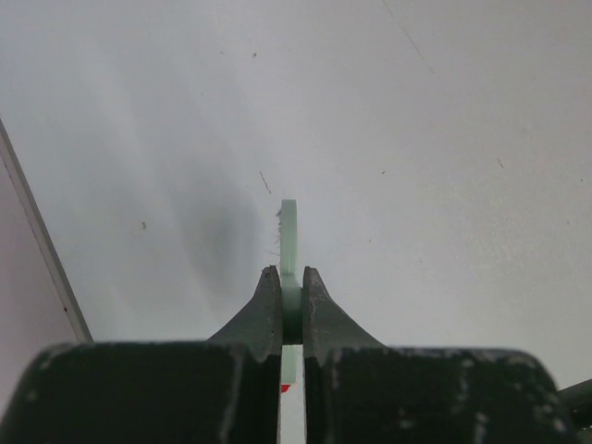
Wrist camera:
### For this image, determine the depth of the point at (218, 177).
38.3 cm

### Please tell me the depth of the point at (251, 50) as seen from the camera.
37.8 cm

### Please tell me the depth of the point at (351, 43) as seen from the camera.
37.1 cm

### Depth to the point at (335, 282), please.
37.7 cm

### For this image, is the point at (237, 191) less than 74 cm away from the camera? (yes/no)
yes

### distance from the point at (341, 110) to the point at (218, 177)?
14.4 cm

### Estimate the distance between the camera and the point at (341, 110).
37.3 cm

